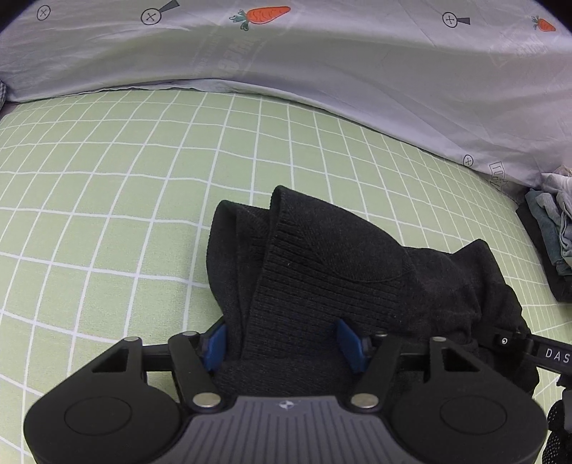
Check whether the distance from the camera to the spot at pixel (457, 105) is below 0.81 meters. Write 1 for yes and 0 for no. 1
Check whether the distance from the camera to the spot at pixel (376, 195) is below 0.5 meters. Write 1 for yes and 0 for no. 1
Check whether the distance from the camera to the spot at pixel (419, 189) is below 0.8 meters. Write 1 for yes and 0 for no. 1
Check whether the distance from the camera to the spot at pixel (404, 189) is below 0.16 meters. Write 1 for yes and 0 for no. 0
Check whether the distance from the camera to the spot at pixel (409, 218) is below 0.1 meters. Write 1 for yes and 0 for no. 0
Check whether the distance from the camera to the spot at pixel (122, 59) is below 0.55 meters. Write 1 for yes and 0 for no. 1
